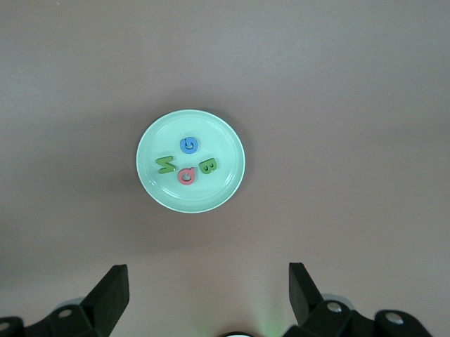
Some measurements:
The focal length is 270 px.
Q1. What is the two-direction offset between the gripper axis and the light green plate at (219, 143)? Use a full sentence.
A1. To line the gripper up with the light green plate, it should move 0.001 meters to the right and 0.068 meters up.

